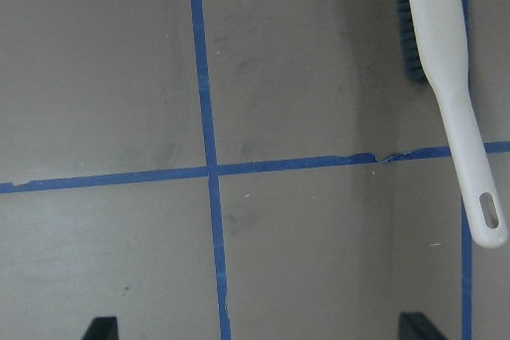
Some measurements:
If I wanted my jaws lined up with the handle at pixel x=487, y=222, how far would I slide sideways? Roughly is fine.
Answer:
For the handle at pixel x=487, y=222: 19 centimetres to the right.
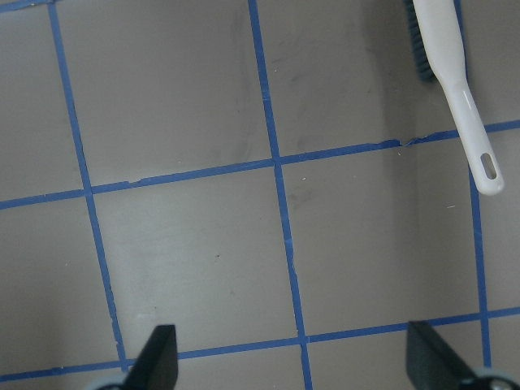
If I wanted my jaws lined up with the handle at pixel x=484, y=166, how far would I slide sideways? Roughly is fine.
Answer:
For the handle at pixel x=484, y=166: 21 centimetres to the right.
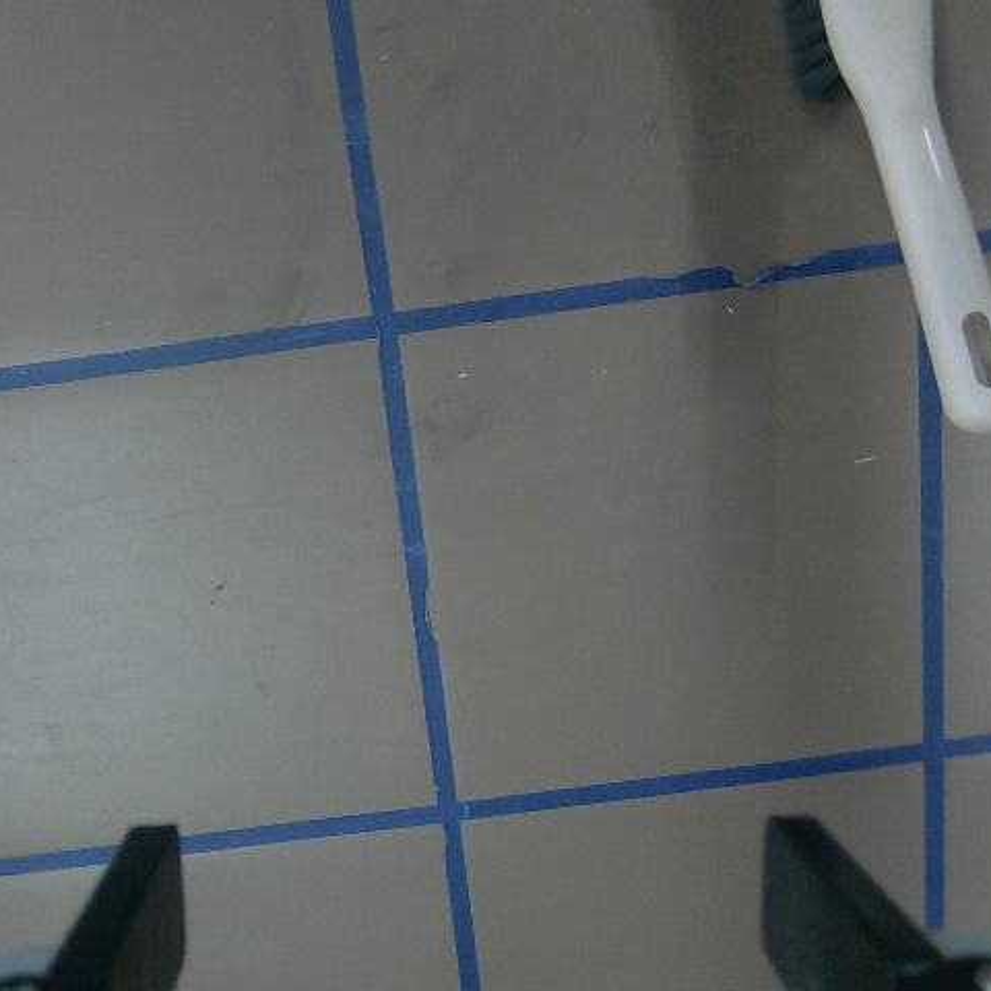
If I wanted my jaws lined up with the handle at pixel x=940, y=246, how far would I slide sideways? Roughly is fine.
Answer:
For the handle at pixel x=940, y=246: 18 centimetres to the right.
